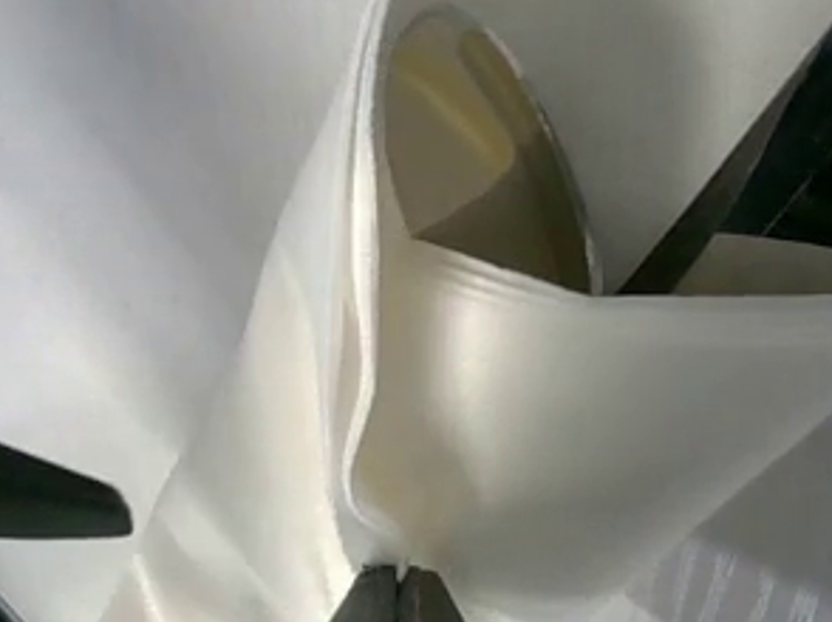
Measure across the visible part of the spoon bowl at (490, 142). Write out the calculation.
Real size ≈ 1.9 cm
Edges: (400, 195), (550, 136)
Size in the image = sqrt((550 - 400)^2 + (195 - 136)^2) = 161 px
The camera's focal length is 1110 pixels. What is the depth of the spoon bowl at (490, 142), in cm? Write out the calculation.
Depth = focal length * real size / size in the image = 1110 * 1.9 / 161 = 13.1 cm
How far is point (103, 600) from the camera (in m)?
0.346
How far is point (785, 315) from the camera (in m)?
0.111
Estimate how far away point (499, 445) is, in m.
0.139
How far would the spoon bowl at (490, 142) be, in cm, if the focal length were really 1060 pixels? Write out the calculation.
Depth = focal length * real size / size in the image = 1060 * 1.9 / 161 = 12.5 cm
